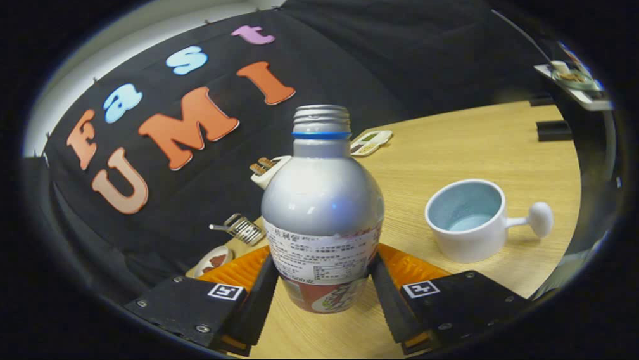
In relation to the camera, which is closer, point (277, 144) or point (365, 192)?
point (365, 192)

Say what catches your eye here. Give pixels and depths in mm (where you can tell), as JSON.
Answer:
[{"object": "counter", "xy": [475, 139]}, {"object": "cup", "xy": [467, 219]}, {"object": "bottle", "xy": [322, 203], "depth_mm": 84}]

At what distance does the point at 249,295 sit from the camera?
7.8 centimetres

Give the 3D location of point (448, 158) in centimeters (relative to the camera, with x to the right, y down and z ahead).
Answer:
(21.3, -3.8, 29.5)

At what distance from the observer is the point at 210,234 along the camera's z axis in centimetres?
65.9

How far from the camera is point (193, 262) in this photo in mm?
644

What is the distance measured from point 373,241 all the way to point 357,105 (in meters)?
0.742

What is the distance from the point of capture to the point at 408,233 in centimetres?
22.4

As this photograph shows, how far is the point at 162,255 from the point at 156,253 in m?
0.027

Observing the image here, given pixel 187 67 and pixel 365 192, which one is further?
pixel 187 67

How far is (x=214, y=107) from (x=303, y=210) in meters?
0.678

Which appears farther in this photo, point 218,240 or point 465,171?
point 218,240

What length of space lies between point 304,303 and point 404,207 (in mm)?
206

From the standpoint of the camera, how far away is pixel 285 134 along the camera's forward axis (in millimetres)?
691

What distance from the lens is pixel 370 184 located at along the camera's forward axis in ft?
0.312

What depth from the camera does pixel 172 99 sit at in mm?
531

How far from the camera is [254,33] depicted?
22.60 inches

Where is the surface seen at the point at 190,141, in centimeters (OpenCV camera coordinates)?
(-42.7, -14.6, 58.4)
